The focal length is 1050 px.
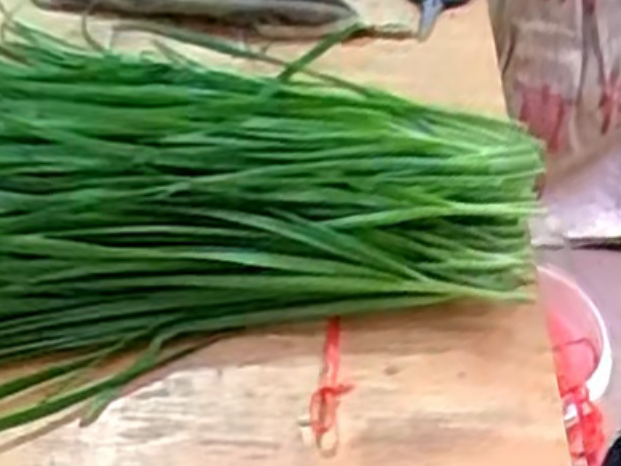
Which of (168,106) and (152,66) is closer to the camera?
(168,106)

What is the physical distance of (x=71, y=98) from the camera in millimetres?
716

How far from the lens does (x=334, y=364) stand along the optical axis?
0.562 metres

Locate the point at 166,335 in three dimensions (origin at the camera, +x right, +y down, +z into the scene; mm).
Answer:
(-79, 56, 577)

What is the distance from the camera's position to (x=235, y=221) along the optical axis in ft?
1.927

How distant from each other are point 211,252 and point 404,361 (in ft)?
0.402

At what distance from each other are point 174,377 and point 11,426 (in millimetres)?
85

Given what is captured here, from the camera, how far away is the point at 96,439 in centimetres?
52.8

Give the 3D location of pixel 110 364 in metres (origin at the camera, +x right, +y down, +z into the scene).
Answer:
(-0.107, 0.071, 0.568)

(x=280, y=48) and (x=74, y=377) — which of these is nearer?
(x=74, y=377)

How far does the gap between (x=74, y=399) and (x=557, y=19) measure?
1146 mm

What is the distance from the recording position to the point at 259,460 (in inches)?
20.14

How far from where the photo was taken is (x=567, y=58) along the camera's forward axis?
1.513 m

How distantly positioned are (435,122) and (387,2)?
342 mm

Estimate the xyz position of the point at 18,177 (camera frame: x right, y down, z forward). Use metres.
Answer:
(-0.176, -0.033, 0.640)

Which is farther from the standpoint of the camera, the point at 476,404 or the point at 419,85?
the point at 419,85

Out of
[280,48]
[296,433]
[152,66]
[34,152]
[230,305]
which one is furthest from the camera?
[280,48]

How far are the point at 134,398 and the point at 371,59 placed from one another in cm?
40.8

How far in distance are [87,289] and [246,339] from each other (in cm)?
9.2

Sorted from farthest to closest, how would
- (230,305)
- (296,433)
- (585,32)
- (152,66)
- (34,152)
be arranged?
(585,32)
(152,66)
(34,152)
(230,305)
(296,433)

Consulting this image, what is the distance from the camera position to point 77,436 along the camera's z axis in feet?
1.741

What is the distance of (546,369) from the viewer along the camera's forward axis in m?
0.561

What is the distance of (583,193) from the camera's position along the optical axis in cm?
156.9
